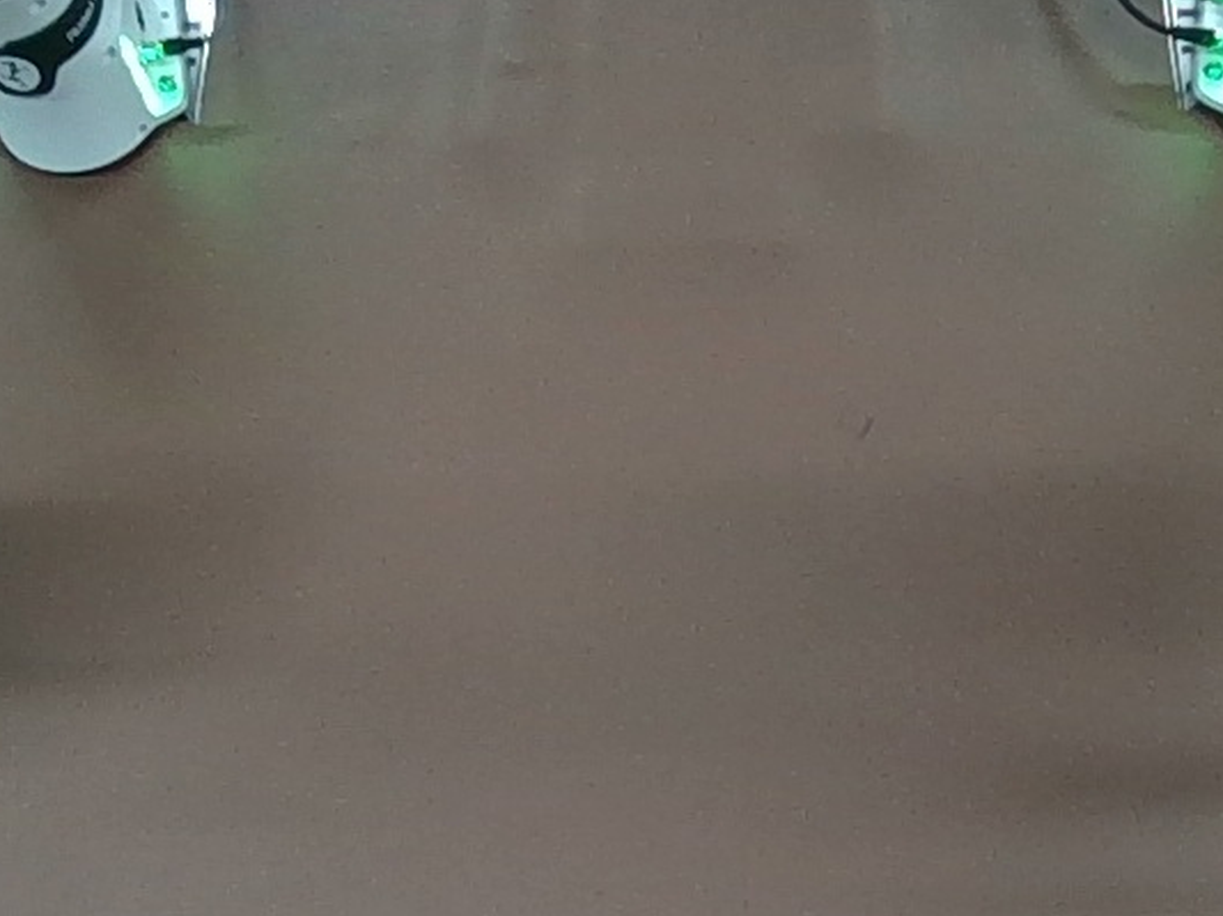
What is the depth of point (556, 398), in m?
1.21
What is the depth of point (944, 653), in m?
1.13
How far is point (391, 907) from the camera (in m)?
1.08
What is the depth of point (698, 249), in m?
1.24
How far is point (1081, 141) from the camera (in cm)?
129.0
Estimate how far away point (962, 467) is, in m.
1.18
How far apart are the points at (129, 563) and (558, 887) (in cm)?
42.2
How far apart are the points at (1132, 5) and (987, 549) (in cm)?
53.8
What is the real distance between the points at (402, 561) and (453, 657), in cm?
9.2
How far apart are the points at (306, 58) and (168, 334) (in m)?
0.29
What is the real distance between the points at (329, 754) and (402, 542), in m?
0.18
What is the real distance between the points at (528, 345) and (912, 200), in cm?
34.6
